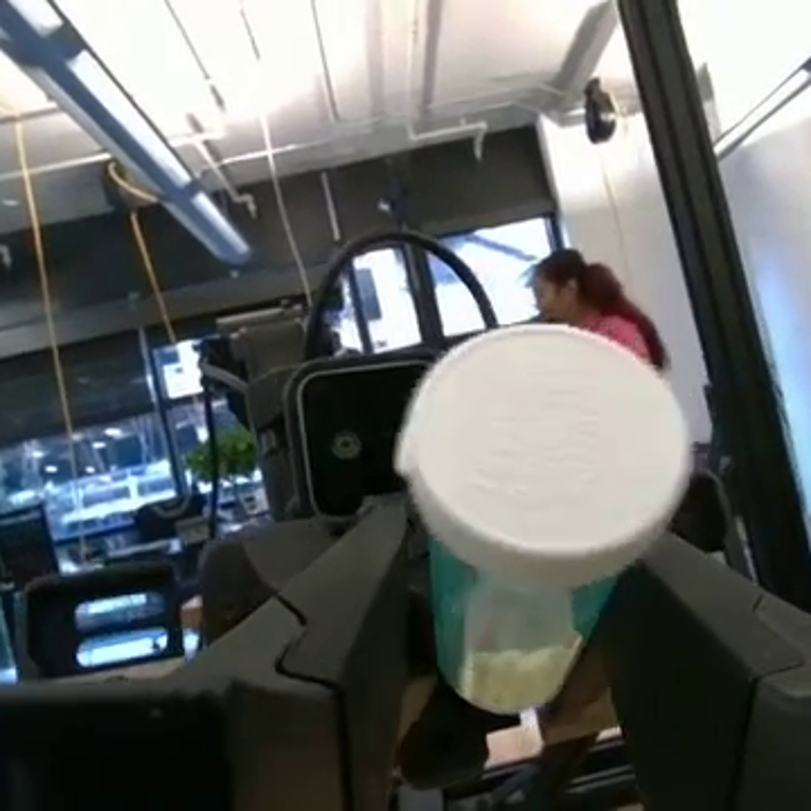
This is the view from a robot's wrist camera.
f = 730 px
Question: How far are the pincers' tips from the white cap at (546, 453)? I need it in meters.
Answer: 0.051 meters

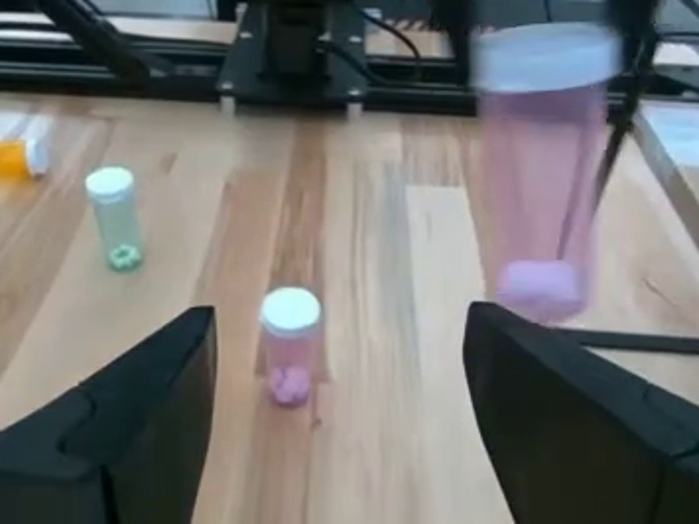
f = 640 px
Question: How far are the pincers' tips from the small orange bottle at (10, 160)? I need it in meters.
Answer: 0.418 meters

